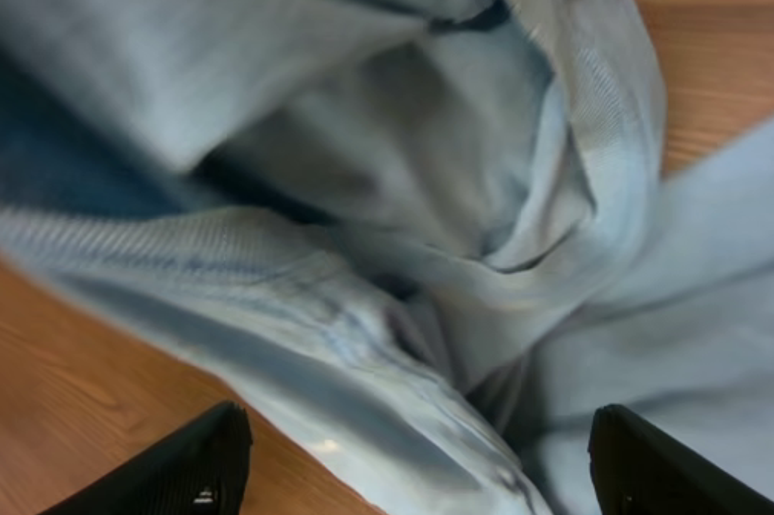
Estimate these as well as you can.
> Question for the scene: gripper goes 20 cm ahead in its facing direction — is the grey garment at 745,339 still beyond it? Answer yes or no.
no
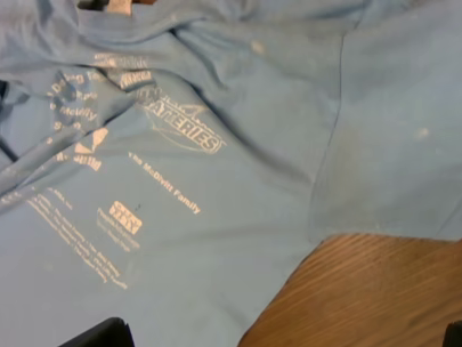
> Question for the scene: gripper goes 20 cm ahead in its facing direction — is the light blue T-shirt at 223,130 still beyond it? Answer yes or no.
yes
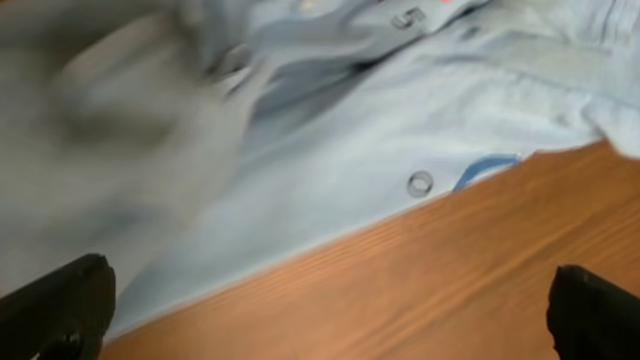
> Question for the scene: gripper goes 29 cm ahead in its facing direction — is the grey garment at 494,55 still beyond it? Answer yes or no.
no
